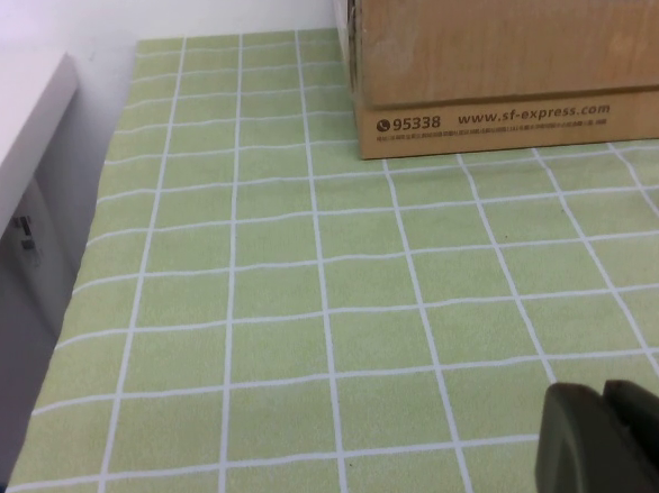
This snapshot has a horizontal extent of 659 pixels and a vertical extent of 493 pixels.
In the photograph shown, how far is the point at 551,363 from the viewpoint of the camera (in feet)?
1.02

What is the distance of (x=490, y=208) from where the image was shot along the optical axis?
40.2 centimetres

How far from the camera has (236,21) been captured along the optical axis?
611 mm

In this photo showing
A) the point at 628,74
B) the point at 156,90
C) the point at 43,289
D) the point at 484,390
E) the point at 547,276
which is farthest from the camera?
the point at 43,289

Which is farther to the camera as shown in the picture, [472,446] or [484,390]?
[484,390]

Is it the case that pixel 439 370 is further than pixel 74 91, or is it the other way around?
pixel 74 91

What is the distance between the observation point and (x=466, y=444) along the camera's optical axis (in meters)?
0.28

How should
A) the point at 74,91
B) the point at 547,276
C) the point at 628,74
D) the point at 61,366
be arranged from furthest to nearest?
the point at 74,91, the point at 628,74, the point at 547,276, the point at 61,366

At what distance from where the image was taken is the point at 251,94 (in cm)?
52.8

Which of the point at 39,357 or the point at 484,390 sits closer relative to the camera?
the point at 484,390

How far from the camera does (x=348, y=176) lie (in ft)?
1.42

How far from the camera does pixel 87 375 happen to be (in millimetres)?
317

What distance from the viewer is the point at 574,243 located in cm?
37.5

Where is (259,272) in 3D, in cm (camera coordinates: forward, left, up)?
(36.8, 3.8, -1.4)

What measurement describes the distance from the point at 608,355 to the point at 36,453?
10.06 inches

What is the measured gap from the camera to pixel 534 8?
0.38m

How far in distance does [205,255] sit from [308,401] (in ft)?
0.39

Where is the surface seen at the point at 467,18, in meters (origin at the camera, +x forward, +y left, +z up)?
(0.382, -0.076, 0.127)

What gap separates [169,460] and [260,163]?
225mm

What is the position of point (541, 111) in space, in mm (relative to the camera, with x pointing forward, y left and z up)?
(429, -132, 84)

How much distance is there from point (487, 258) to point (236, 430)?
0.16 m

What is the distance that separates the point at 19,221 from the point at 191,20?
0.24 m

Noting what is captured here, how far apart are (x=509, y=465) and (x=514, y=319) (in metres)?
0.08
